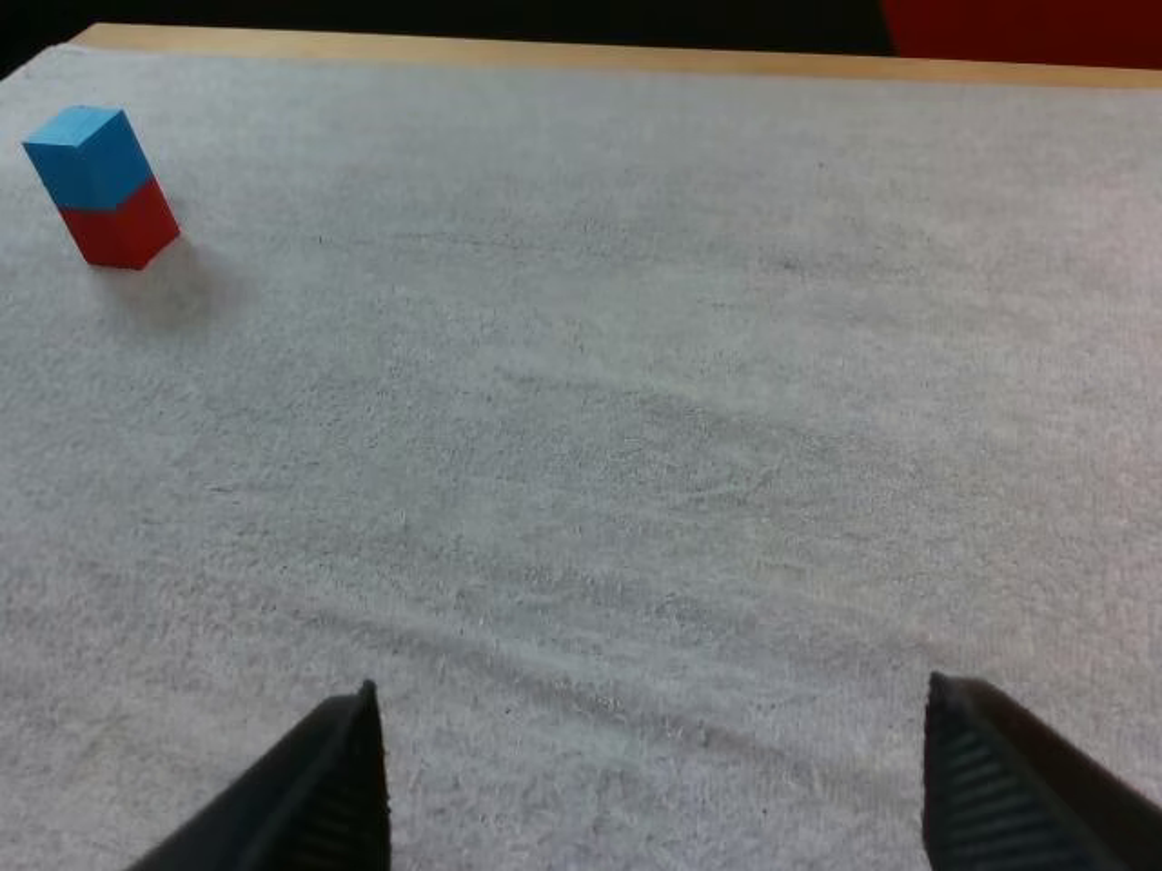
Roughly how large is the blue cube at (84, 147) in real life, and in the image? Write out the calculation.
Physical span ~ 5.7 cm
Edges: (64, 111), (115, 205)
Span in pixels = sqrt((115 - 64)**2 + (205 - 111)**2) = 107 px
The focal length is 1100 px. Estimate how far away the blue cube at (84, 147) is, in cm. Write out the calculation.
Distance = focal length * physical span / span in pixels = 1100 * 5.7 / 107 = 58.6 cm
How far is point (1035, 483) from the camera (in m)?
0.429
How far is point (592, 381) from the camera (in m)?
0.508
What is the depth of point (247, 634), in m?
0.428
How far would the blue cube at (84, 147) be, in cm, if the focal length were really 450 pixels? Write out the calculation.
Distance = focal length * physical span / span in pixels = 450 * 5.7 / 107 = 24.0 cm
